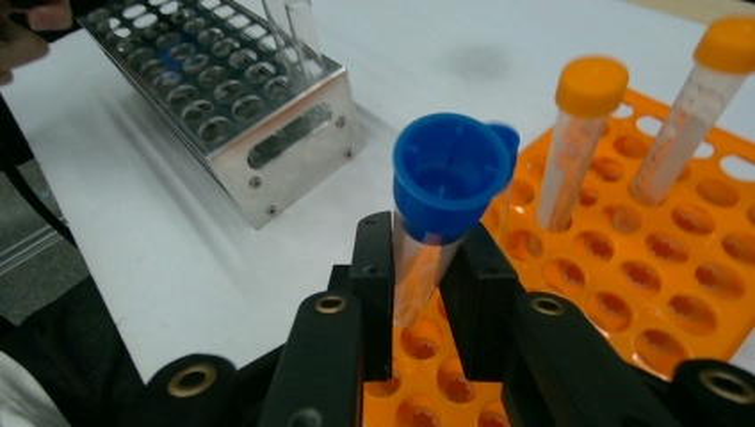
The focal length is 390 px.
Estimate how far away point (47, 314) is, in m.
0.375
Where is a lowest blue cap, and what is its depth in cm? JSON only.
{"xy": [454, 152], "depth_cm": 6.9}
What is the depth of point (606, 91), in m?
0.122
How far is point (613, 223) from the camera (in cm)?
19.1
